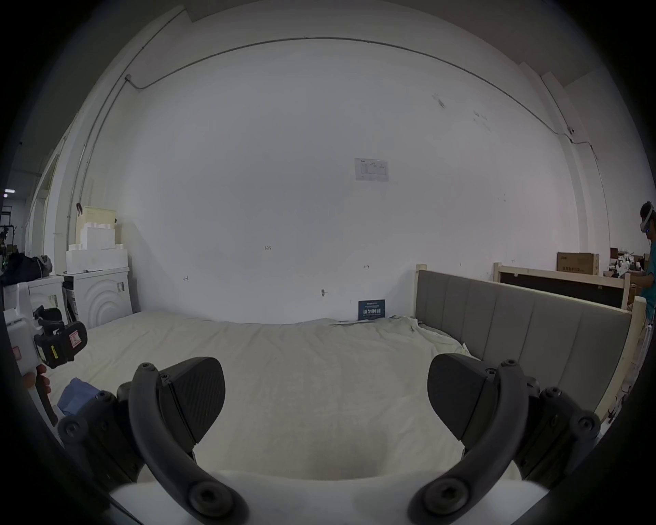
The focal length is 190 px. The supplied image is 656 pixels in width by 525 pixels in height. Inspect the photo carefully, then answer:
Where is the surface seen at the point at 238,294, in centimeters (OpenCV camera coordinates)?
(-58.4, 20.1, 116.9)

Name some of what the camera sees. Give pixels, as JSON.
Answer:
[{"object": "shirt", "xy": [75, 393]}, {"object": "grey padded headboard", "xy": [524, 327]}]

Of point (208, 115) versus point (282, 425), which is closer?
point (282, 425)

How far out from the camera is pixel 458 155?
1183 millimetres

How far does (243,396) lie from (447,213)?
5.064 ft

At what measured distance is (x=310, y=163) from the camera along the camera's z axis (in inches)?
45.23

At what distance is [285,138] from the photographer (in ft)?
3.702

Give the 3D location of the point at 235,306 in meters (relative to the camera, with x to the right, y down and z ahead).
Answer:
(-0.613, 0.288, 1.171)

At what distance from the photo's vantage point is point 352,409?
1.392 ft

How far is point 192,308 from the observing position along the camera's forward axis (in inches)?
45.58

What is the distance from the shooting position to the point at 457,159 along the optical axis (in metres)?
1.185

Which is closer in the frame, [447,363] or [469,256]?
[447,363]

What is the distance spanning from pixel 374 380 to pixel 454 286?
524mm

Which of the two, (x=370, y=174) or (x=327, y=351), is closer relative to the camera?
(x=327, y=351)

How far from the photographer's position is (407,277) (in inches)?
47.92

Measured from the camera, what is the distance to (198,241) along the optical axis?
114.1cm

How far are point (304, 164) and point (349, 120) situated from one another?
0.484m

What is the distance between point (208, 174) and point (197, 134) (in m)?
0.431
